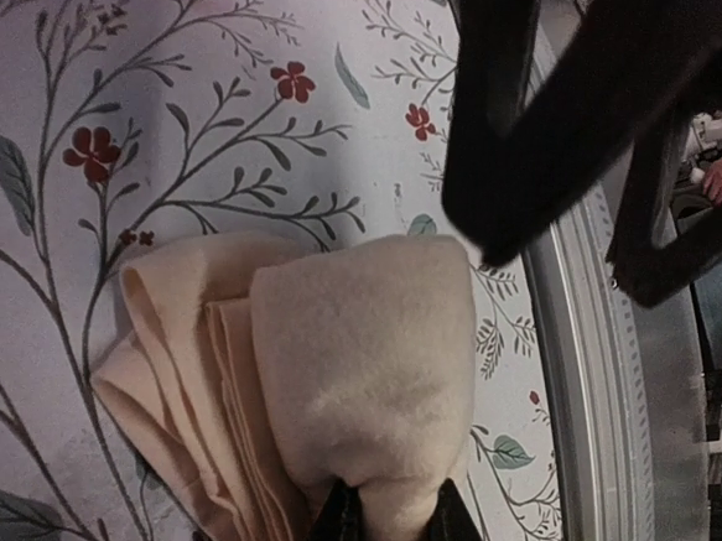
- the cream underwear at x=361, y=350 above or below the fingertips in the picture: above
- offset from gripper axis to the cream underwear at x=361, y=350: left by 0.006 m / up by 0.043 m
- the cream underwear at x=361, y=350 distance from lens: 0.076 m
